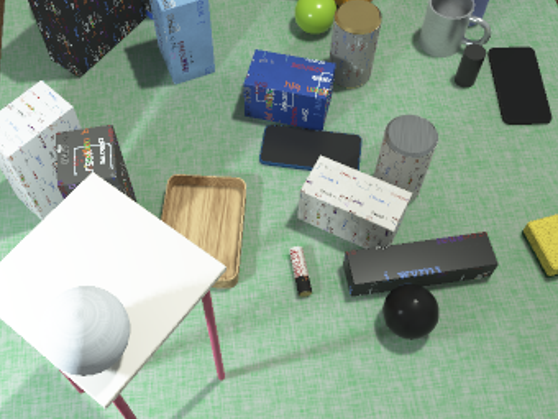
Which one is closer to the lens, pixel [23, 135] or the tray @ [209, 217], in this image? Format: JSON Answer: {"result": "pixel [23, 135]"}
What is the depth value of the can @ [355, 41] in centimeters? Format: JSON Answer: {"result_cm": 97.9}
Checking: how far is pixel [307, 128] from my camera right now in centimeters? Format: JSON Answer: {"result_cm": 102.2}
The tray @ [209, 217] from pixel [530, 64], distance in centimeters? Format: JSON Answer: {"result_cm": 54.6}
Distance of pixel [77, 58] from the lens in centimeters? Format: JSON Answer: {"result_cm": 104.4}
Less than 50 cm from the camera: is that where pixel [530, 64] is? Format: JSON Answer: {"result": false}
